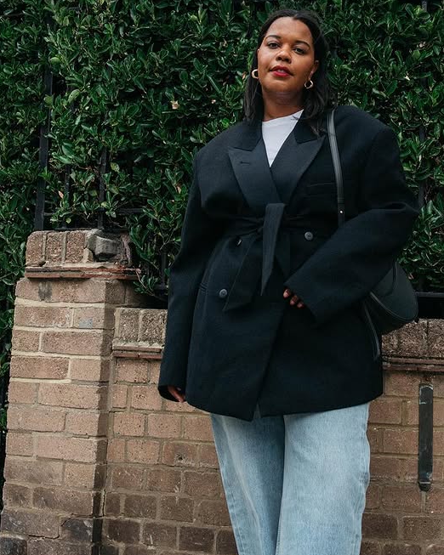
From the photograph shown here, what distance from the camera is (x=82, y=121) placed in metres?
4.96

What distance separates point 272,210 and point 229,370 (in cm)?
54

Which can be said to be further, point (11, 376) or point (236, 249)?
point (11, 376)

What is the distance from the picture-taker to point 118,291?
4887 mm

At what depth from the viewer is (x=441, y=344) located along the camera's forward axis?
14.3 feet

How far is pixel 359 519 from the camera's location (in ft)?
11.7

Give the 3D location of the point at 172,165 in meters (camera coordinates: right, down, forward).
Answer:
(-0.22, -0.50, 4.80)

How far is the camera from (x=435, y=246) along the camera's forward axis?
4454mm

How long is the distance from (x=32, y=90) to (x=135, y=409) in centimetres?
161

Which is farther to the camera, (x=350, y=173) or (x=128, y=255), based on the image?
(x=128, y=255)

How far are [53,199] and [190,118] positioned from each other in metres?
0.82

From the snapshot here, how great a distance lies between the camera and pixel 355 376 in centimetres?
348

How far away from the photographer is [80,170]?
500 cm

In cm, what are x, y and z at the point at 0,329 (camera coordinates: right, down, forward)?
(-107, 25, 529)

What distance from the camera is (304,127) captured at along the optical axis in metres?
3.65

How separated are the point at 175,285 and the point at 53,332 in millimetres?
1315

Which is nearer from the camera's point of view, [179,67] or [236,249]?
[236,249]

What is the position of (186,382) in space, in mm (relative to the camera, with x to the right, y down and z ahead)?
(-118, 354, 3647)

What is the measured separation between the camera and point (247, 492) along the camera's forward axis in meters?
3.68

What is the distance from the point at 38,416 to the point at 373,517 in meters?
1.59

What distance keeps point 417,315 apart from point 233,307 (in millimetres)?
762
